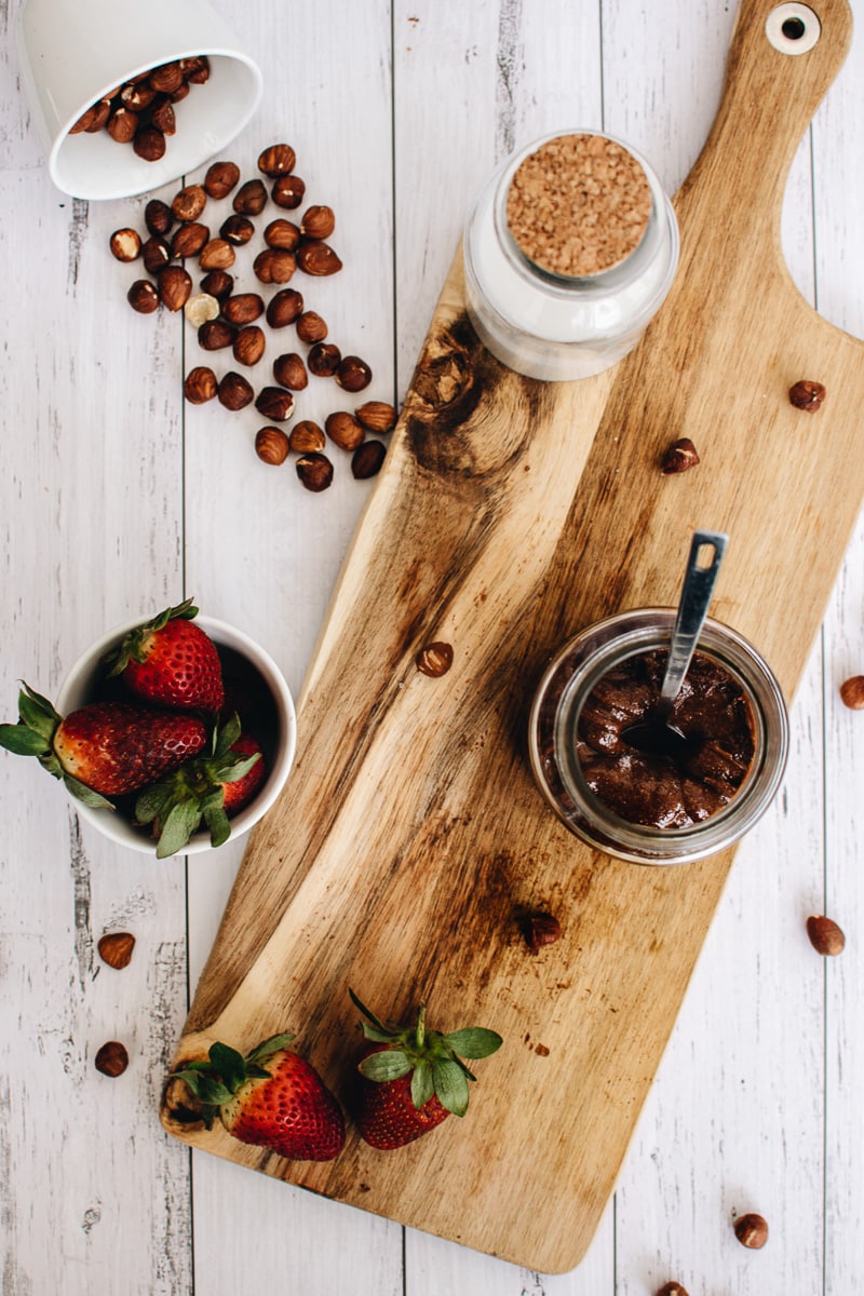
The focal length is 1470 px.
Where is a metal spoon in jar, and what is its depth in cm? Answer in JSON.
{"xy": [682, 643], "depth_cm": 46.8}
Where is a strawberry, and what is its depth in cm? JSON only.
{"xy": [268, 1099], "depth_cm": 51.0}
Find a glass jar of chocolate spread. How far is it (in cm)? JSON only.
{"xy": [655, 771], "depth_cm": 49.4}
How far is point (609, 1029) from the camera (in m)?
0.536
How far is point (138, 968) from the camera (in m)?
0.567
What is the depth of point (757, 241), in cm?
54.3
